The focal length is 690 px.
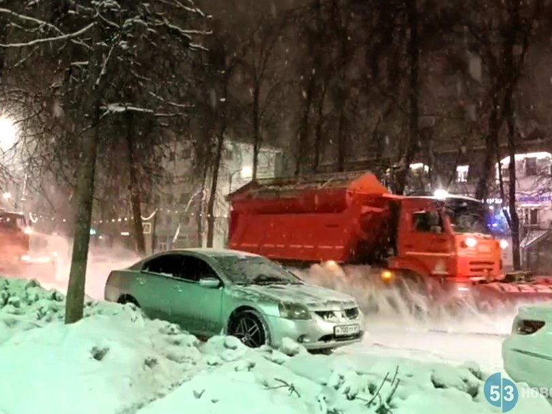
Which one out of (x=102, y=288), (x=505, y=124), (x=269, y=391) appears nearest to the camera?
(x=269, y=391)

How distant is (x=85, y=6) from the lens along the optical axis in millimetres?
8536

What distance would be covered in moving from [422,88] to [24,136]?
50.3ft

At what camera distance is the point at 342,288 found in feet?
49.8

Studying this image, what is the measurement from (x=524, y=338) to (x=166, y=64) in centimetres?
566

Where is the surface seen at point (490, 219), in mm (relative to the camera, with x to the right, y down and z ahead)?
(4723, 285, 15434)

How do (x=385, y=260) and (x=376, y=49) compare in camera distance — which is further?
(x=376, y=49)

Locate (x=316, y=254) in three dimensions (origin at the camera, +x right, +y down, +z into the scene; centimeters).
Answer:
(92, 110, 1598)

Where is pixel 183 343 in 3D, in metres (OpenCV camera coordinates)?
(-1.13, 1.66, 8.38)

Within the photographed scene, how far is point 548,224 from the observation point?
47128 mm

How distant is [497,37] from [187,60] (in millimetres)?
16739

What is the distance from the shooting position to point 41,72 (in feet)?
32.4

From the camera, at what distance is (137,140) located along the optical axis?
1066 cm

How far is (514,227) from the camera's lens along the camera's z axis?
23.9 metres

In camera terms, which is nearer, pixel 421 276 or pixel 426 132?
pixel 421 276

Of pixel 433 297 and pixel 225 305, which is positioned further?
pixel 433 297

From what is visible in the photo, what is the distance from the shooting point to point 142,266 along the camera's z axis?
11576 mm

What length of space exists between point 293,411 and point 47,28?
19.5 ft

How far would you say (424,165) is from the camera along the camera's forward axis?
24884mm

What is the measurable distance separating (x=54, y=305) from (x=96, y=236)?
5159 cm

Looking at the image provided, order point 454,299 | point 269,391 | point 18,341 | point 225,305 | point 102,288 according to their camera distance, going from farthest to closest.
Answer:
point 102,288 → point 454,299 → point 225,305 → point 18,341 → point 269,391

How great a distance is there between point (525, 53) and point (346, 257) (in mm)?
12027

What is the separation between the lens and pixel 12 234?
67.9 feet
